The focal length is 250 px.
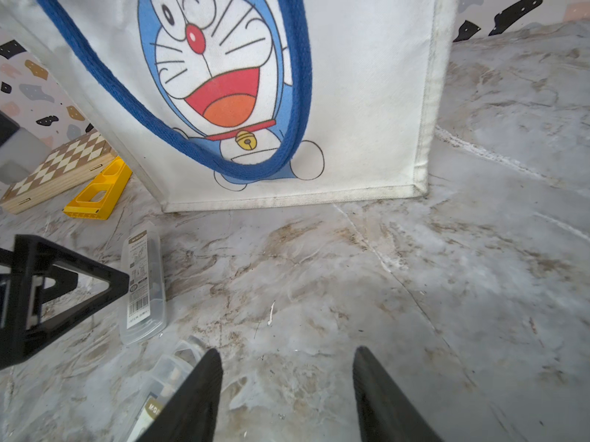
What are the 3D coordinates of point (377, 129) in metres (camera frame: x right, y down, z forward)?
(0.066, -0.068, 0.199)

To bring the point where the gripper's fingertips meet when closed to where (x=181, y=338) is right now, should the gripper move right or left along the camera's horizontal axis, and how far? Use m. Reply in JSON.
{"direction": "left", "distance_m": 0.102}

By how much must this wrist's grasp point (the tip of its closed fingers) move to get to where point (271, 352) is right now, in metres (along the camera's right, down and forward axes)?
(-0.017, 0.046, 0.100)

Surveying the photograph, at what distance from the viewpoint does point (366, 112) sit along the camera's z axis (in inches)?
7.45

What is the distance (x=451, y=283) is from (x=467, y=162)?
119mm

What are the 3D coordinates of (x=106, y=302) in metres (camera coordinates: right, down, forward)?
(-0.144, 0.058, 0.185)

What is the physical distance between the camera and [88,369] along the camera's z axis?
9.15 inches

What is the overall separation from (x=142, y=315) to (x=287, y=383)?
0.479 feet

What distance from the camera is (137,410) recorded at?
199 mm

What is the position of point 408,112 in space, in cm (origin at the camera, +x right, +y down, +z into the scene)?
(8.4, -7.5, 18.7)

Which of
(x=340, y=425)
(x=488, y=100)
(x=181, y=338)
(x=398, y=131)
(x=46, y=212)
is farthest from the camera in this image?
(x=46, y=212)

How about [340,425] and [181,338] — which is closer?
[340,425]

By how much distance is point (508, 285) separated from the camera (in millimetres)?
176

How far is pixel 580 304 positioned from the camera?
16.0cm

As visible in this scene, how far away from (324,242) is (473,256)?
0.116 meters

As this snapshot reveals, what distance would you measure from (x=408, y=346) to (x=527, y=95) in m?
0.275

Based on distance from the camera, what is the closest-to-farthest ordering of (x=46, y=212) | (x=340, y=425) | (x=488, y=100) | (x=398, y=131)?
(x=340, y=425) → (x=398, y=131) → (x=488, y=100) → (x=46, y=212)

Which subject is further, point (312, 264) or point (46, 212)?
point (46, 212)

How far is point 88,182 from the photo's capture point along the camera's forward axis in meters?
0.444

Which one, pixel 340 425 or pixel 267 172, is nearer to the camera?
pixel 340 425

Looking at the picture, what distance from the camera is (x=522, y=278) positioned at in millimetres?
176

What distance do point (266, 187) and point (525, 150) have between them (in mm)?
246

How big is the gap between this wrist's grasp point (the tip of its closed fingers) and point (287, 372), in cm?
10.4

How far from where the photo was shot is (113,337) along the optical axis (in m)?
0.245

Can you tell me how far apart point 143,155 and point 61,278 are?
149mm

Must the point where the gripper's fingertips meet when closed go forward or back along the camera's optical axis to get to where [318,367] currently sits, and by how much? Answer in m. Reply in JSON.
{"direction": "forward", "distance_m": 0.085}

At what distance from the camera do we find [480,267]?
18.6 cm
